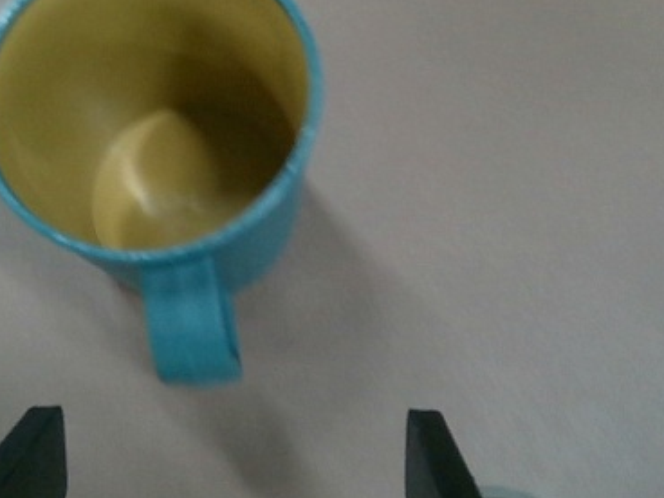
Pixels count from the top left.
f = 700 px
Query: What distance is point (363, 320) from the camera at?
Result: 246 millimeters.
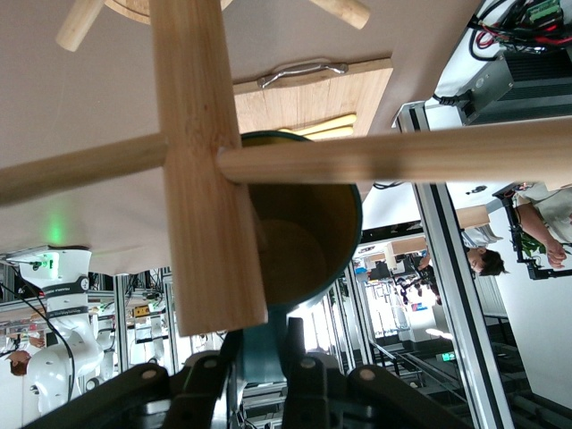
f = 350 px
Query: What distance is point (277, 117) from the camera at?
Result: 521 millimeters.
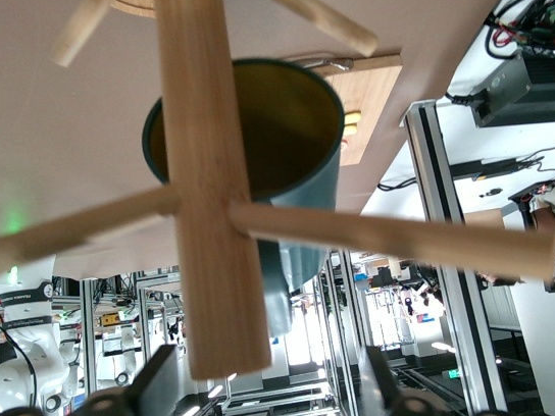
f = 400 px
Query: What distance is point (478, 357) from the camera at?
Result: 509 millimeters.
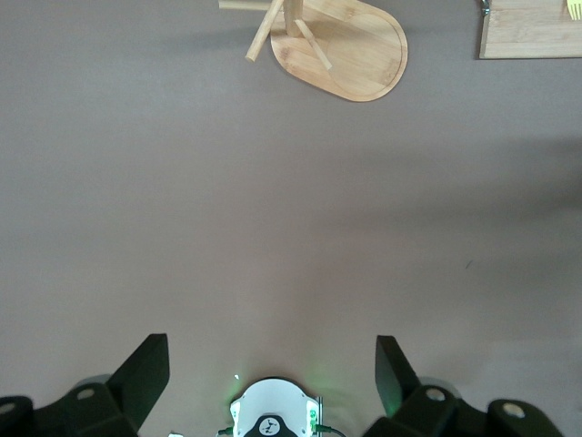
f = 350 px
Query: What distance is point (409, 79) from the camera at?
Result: 571 millimeters.
